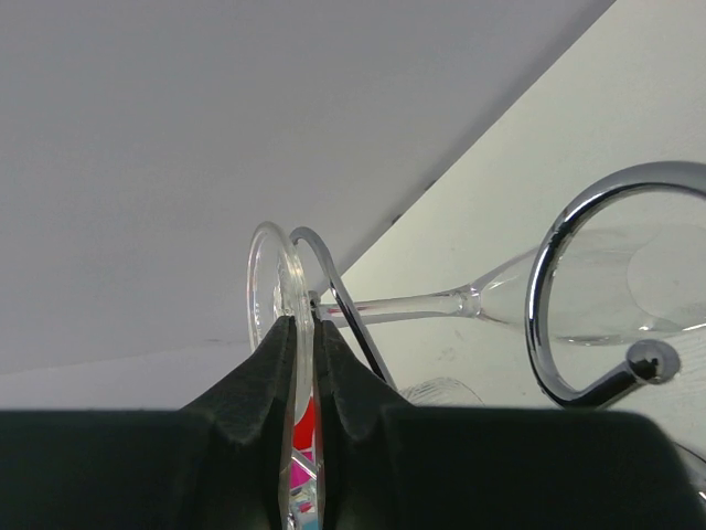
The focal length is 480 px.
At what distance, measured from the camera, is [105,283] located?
67.8 centimetres

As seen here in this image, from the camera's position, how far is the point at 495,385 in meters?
0.551

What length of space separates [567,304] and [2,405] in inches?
39.14

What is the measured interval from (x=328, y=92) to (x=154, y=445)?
1.471ft

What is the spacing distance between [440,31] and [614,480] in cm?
44.2

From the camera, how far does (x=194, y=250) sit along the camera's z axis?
65.9 centimetres

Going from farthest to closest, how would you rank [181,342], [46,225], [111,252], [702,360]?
[181,342]
[111,252]
[46,225]
[702,360]

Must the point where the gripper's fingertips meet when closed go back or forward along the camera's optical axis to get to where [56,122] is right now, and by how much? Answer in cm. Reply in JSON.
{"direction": "forward", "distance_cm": 24.0}

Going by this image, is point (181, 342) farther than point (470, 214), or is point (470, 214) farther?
point (181, 342)

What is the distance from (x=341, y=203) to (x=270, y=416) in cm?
58.3

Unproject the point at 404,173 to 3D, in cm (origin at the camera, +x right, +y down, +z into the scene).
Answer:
(6.4, -11.6, 61.9)

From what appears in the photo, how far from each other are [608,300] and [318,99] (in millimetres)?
317

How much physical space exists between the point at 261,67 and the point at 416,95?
0.163 m

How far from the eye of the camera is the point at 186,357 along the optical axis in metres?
1.059

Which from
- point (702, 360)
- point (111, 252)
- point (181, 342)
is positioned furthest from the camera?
point (181, 342)

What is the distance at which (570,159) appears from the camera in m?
0.459

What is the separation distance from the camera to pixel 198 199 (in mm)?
548

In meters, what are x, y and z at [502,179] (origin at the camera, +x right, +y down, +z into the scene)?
(0.161, -0.093, 0.533)

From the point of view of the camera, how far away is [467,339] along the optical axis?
1.941ft

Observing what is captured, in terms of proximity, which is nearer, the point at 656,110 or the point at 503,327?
the point at 656,110

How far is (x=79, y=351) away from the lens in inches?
35.18

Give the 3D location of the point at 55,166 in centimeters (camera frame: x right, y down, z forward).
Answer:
(-28.6, -9.5, 43.6)

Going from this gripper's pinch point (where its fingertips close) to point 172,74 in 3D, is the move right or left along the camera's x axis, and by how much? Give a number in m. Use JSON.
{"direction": "left", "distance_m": 0.132}

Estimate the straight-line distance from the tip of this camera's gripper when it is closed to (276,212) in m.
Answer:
0.492

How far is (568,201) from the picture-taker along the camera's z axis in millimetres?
461

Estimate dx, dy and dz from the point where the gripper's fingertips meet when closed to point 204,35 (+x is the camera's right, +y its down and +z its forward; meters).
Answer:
(-0.098, -0.193, 0.206)
